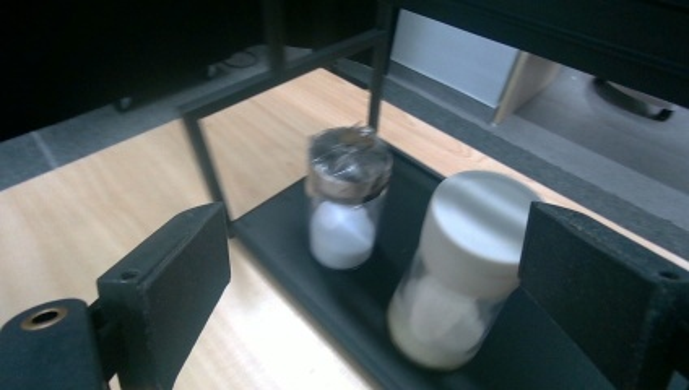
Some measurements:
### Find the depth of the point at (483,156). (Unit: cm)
Along the camera's viewing axis, the point at (483,156) is 47.5 centimeters out.

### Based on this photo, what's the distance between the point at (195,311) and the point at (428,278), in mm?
The actual distance between the point at (195,311) and the point at (428,278) is close to 164 millimeters.

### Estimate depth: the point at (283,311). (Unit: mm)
Seen from the camera, the point at (283,311) lies at a depth of 303 millimeters.

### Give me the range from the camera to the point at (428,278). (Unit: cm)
The camera is separated from the point at (428,278) by 21.7 centimeters.

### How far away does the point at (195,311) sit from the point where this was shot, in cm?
Relative to the camera, the point at (195,311) sits at a depth of 7.9 centimeters.

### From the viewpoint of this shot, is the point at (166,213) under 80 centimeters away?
yes

